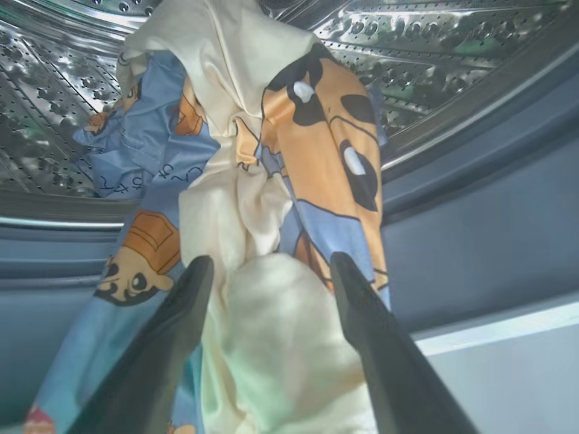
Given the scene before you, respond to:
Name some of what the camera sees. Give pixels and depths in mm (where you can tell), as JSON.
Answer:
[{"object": "steel drum", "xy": [15, 90]}, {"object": "grey rubber ring", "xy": [497, 181]}, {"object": "clothes", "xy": [316, 157], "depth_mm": 151}]

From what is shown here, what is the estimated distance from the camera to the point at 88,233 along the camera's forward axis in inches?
6.07

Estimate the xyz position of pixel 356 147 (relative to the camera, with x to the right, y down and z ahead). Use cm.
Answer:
(3.4, -3.5, 15.1)

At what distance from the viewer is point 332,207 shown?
0.141 metres

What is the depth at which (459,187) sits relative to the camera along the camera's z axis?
0.138 m

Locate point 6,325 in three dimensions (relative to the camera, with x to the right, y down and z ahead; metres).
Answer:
(-0.118, 0.046, 0.115)

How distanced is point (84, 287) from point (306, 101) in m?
0.151

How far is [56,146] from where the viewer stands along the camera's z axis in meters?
0.255

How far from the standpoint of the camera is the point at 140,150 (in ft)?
0.657

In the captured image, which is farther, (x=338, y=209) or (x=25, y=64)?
(x=25, y=64)

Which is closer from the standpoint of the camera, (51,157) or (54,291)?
(54,291)

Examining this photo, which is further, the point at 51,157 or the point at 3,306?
the point at 51,157

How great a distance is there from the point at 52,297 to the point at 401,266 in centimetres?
16.5

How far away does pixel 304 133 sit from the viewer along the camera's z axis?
0.521 feet

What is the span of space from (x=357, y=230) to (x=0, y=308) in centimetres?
15.8

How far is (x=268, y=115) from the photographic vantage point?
0.173m

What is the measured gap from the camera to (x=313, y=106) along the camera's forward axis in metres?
0.162

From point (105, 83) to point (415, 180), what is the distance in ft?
1.092
